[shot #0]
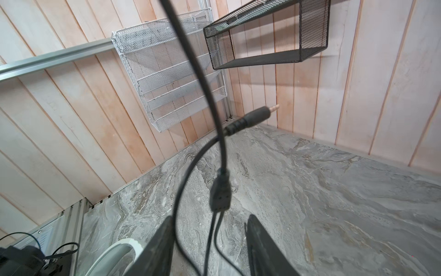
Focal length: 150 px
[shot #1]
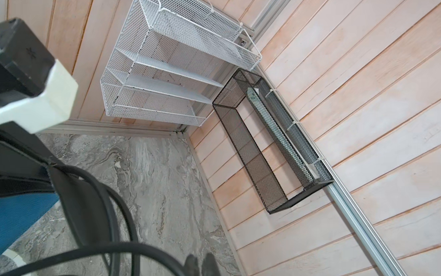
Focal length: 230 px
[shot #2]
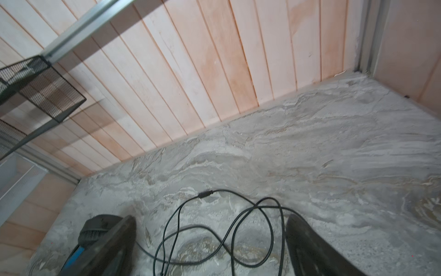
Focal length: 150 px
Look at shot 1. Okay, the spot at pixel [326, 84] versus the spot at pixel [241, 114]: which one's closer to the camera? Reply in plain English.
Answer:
Going with the spot at pixel [326, 84].
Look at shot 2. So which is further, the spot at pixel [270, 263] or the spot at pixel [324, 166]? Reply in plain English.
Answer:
The spot at pixel [324, 166], by depth.
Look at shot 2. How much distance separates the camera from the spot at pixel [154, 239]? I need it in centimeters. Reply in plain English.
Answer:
35.3 cm, roughly.
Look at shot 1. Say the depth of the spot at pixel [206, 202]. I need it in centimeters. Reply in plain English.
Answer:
Estimated at 77.5 cm.
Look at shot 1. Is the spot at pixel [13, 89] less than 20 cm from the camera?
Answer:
Yes
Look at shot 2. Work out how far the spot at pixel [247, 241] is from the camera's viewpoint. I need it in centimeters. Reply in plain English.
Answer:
Around 27.1 cm.
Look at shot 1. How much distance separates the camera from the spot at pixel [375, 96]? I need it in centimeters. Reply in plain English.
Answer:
Looks like 54.3 cm.
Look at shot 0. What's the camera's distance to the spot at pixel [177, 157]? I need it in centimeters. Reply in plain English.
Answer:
64.5 cm.
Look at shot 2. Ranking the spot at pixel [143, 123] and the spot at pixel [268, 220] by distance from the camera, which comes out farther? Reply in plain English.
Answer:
I think the spot at pixel [143, 123].
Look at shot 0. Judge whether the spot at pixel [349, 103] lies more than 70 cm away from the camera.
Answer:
No
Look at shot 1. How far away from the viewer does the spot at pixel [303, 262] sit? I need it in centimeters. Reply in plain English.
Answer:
63.0 cm, roughly.
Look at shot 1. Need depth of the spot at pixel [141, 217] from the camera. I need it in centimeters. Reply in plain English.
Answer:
That's 59.8 cm.
